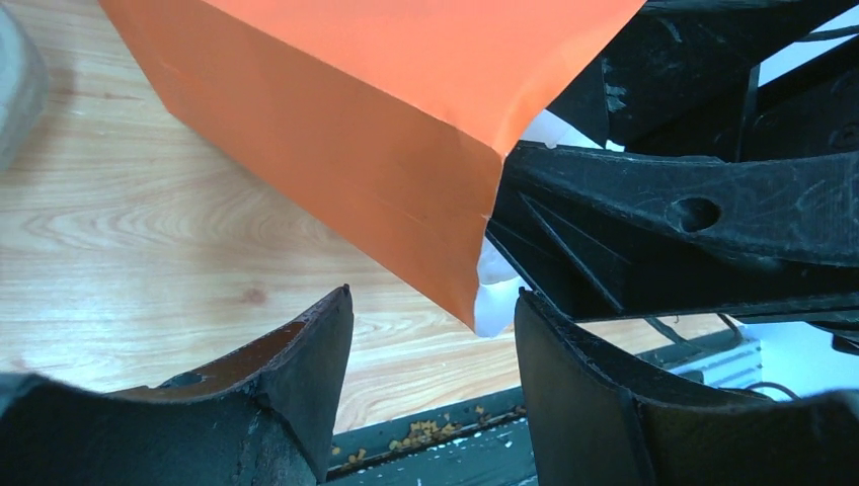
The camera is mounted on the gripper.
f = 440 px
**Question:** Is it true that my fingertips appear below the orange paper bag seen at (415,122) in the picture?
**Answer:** Yes.

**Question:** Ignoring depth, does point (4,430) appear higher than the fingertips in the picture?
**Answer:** No.

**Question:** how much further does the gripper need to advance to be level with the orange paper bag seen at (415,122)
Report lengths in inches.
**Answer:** Approximately 0.4 in.

